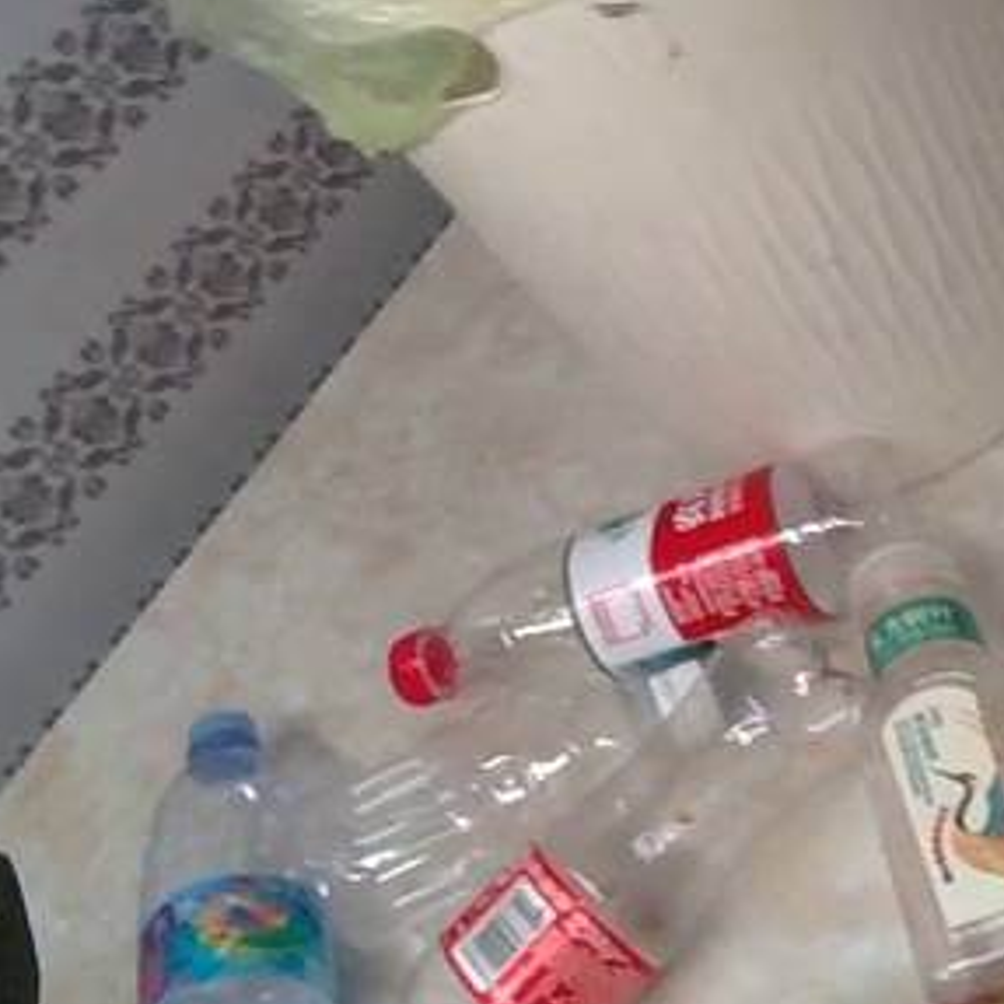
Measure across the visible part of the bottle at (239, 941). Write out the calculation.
Actual span ≈ 6.8 cm
Edge pixels: (141, 941), (330, 941)
Apparent span = 330 − 141 = 189 px
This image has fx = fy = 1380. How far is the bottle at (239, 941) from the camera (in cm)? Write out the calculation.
Distance from the camera = focal length × actual span / apparent span = 1380 × 6.8 / 189 = 49.7 cm
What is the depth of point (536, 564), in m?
0.556
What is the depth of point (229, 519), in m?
0.806
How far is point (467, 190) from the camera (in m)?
0.477
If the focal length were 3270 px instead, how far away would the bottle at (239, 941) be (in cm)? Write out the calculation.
Distance from the camera = focal length × actual span / apparent span = 3270 × 6.8 / 189 = 117.7 cm
